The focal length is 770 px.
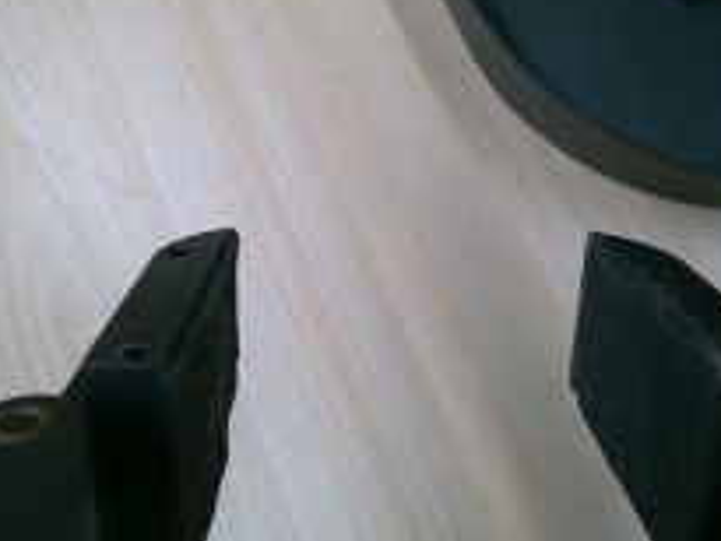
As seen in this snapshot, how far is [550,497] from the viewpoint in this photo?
0.599ft

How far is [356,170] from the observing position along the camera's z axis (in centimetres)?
19.6

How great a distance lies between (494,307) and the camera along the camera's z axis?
189 millimetres

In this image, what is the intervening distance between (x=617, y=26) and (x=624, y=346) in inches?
4.94

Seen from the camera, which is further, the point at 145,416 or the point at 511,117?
the point at 511,117

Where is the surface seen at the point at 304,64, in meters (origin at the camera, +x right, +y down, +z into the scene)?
(-0.015, -0.055, 0.201)

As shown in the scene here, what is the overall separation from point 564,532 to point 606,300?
0.104 m

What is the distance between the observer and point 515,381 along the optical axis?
7.33 inches

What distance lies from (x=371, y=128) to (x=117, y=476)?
0.454 ft

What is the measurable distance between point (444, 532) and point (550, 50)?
0.397 feet

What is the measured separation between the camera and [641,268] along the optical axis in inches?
3.61

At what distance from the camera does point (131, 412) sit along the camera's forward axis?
7.1 centimetres

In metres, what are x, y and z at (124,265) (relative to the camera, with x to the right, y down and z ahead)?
(-0.062, -0.001, 0.200)

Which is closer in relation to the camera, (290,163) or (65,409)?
(65,409)

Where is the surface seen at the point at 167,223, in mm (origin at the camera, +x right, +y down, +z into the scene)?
(-51, -13, 200)

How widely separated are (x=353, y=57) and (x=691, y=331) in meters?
0.141

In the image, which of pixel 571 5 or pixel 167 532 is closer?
pixel 167 532

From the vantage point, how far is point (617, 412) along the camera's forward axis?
9.3 centimetres

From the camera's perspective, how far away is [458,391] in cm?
18.7

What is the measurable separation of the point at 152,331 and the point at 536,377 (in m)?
0.127

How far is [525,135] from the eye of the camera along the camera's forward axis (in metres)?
0.192
